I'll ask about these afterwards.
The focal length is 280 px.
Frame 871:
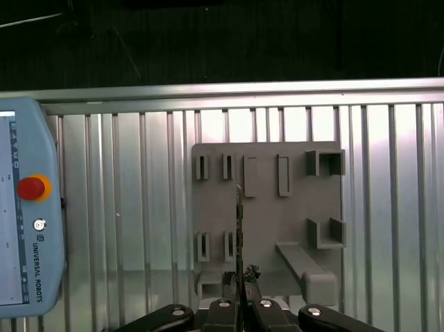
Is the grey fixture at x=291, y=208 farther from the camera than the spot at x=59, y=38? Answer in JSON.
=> {"estimate": false}
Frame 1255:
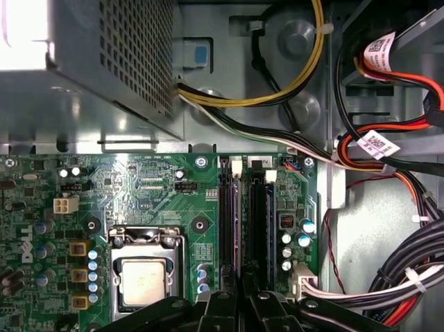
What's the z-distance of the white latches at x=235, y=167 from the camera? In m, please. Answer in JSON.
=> {"estimate_m": 0.172}
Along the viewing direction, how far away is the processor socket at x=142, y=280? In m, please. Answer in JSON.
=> {"estimate_m": 0.183}
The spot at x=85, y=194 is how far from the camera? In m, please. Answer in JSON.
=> {"estimate_m": 0.189}
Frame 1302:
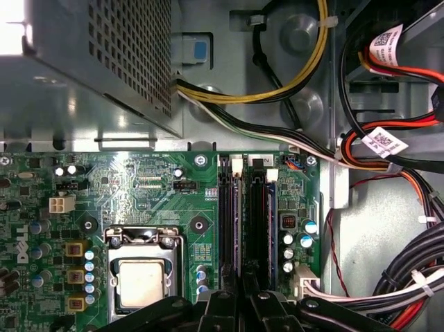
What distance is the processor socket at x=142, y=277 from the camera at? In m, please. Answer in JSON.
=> {"estimate_m": 0.179}
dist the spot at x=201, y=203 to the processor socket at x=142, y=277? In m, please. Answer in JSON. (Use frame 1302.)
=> {"estimate_m": 0.062}
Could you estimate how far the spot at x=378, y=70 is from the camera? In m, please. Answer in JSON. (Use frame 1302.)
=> {"estimate_m": 0.129}
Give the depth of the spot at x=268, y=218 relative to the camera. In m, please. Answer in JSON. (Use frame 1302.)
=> {"estimate_m": 0.168}
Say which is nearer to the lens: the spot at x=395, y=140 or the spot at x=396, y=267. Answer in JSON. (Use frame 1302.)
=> {"estimate": "spot at x=395, y=140"}
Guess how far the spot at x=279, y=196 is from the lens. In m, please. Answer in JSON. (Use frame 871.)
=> {"estimate_m": 0.383}
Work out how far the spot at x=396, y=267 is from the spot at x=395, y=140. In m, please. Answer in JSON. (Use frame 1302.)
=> {"estimate_m": 0.074}
